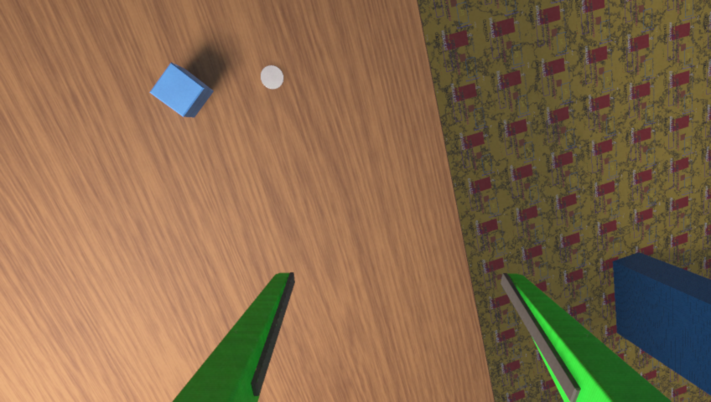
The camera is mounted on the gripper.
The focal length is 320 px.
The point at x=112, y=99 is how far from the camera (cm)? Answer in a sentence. The point at x=112, y=99 sits about 32.8 cm away.
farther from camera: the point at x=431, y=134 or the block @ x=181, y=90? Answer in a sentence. The point at x=431, y=134 lies farther out.
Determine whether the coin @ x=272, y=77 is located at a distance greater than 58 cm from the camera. no
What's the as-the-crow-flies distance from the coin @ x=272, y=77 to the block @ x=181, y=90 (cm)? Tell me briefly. Close to 9.0 cm.
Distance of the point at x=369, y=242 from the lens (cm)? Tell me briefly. 40.7 cm.
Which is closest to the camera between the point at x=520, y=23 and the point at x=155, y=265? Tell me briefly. Looks like the point at x=155, y=265.
